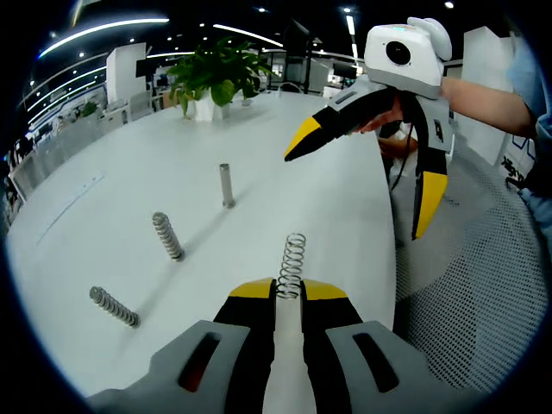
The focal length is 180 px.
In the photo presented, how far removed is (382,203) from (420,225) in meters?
0.17

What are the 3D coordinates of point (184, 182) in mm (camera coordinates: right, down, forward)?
(-163, -32, 270)

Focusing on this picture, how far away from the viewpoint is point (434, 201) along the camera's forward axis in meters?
0.10

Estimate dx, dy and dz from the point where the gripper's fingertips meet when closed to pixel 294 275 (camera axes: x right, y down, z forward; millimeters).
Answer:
(5, -6, 8)

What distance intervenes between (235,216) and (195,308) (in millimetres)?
122

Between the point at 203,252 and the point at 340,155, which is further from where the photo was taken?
the point at 340,155

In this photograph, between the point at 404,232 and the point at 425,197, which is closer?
the point at 425,197

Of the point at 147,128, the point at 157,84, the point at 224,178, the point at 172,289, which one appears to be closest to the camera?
the point at 172,289

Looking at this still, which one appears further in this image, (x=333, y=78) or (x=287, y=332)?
(x=333, y=78)

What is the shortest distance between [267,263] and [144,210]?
19.7cm

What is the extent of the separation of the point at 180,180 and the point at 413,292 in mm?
371

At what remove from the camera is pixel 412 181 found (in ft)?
0.82

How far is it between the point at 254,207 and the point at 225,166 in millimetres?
67

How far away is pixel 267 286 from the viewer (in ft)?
0.32

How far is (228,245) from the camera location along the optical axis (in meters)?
0.19

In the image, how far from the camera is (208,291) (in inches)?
5.64

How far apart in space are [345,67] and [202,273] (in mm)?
5758

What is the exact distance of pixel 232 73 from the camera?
0.45 m

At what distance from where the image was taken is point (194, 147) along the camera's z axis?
381 millimetres

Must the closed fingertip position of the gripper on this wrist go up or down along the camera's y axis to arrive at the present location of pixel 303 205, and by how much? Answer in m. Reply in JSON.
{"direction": "up", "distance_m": 0.053}

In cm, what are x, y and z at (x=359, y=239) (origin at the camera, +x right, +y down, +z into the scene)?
(9.3, 4.6, 20.6)

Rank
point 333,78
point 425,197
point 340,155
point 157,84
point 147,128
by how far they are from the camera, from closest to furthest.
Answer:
point 425,197, point 340,155, point 147,128, point 157,84, point 333,78

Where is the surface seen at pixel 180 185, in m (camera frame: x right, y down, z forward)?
(-0.166, -0.026, 0.263)

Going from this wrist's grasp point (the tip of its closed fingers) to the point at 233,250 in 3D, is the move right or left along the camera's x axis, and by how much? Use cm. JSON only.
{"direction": "left", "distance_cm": 5.6}

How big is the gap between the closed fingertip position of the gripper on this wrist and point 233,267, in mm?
73

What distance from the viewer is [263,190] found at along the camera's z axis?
0.883 ft

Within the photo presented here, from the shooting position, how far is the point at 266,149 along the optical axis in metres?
0.39
